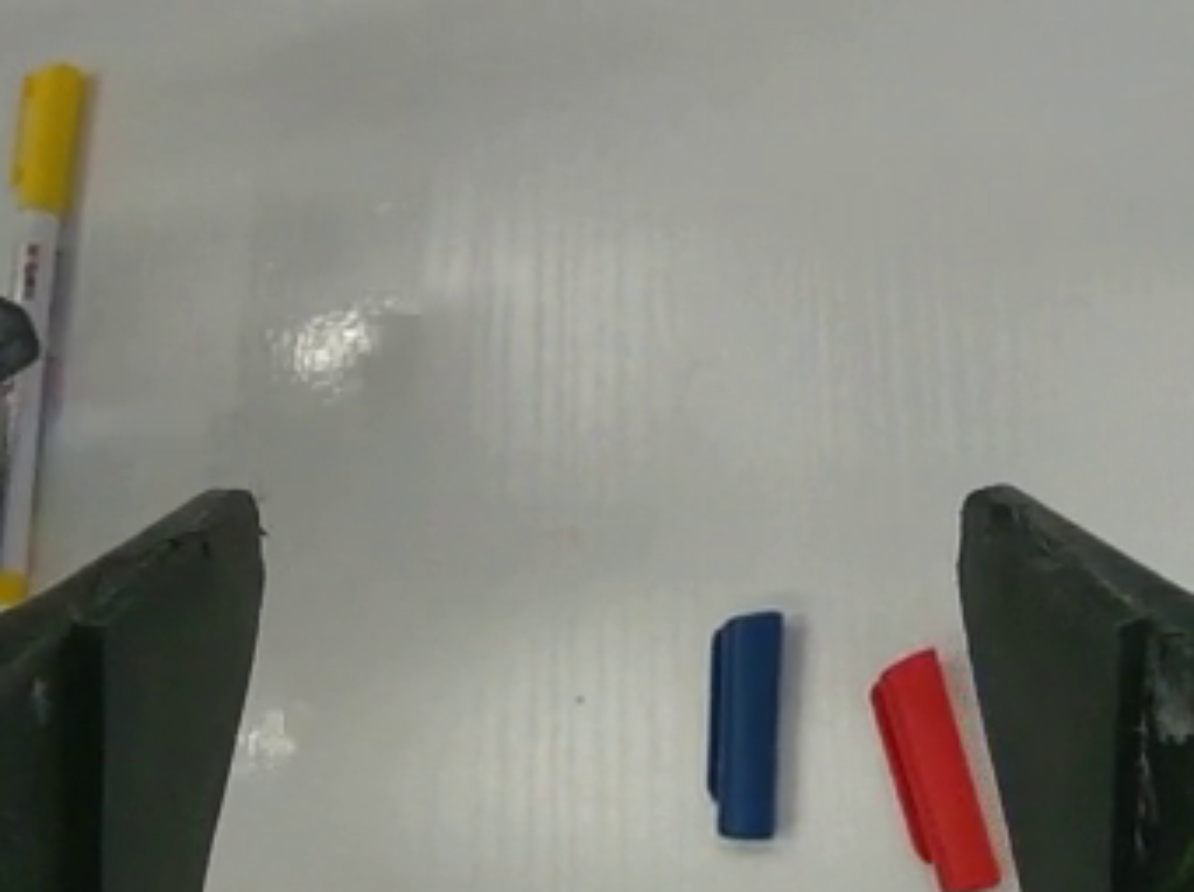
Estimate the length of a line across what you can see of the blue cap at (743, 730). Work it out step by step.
Actual span ≈ 4.1 cm
Edges: (740, 841), (748, 614)
Span in the image = √((748 − 740)² + (841 − 614)²) = 227 px
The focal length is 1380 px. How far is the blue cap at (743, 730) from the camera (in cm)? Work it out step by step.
Distance from the camera = focal length × actual span / span in the image = 1380 × 4.1 / 227 = 24.9 cm
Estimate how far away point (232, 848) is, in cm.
29.3
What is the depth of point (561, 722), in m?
0.275
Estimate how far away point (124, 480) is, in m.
0.328
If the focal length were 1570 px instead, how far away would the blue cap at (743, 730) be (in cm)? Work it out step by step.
Distance from the camera = focal length × actual span / span in the image = 1570 × 4.1 / 227 = 28.4 cm
